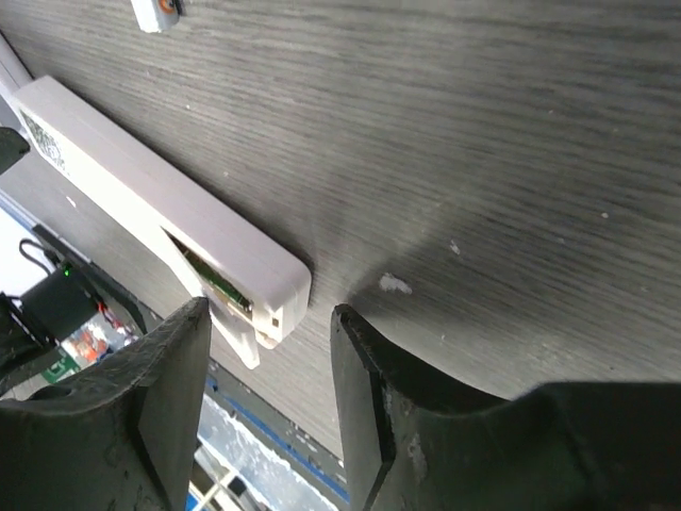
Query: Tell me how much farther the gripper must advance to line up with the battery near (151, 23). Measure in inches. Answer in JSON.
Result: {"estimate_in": 1.2}
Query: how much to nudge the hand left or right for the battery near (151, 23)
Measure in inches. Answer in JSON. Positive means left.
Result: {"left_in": 1.1}
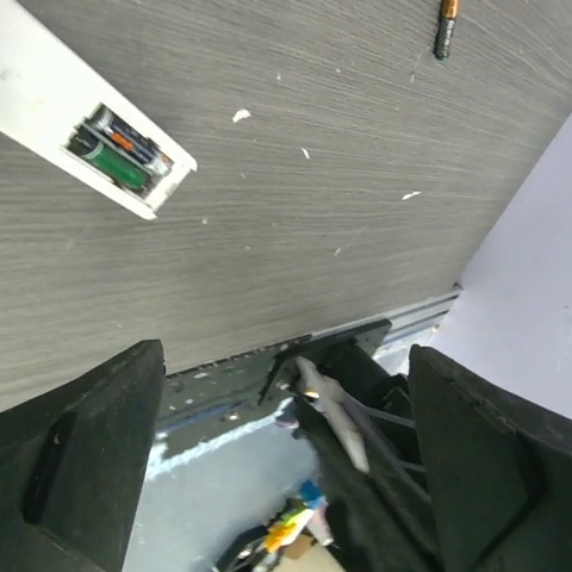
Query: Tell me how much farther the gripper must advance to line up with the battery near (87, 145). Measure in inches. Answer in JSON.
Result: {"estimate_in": 3.2}
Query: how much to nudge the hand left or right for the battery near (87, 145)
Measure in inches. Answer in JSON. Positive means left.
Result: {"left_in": 2.9}
